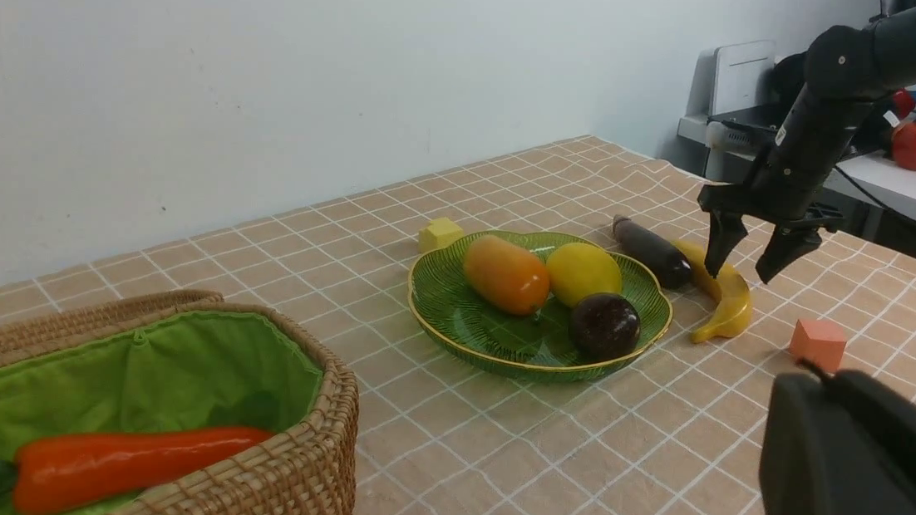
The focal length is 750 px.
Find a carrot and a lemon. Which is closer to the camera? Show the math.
Carrot: pixel (86, 467), depth ≈ 40.9 cm
Lemon: pixel (580, 266), depth ≈ 70.5 cm
Compare the depths: 40.9 < 70.5
Answer: carrot
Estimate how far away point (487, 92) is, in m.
1.05
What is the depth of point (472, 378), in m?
0.64
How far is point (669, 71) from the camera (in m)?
1.35
